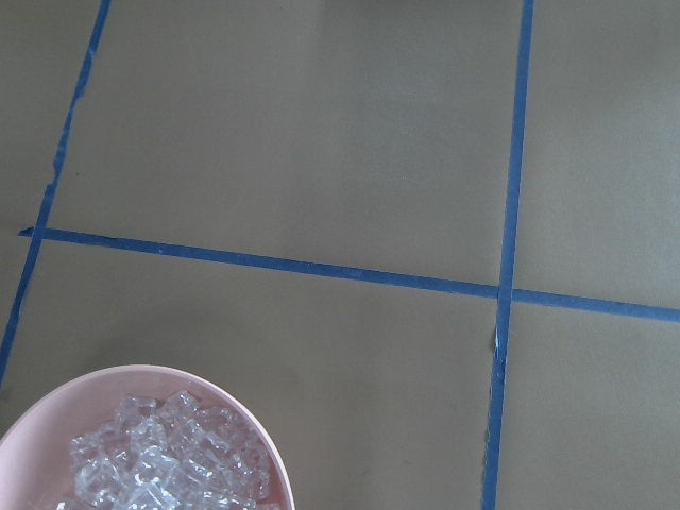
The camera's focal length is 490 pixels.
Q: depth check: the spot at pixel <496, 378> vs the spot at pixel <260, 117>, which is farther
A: The spot at pixel <260, 117>
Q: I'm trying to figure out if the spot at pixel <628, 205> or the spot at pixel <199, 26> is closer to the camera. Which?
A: The spot at pixel <628, 205>
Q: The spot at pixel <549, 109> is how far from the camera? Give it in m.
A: 0.426 metres
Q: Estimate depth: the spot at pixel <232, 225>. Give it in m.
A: 0.421 metres
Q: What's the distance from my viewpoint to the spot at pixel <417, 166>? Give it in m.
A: 0.422 metres
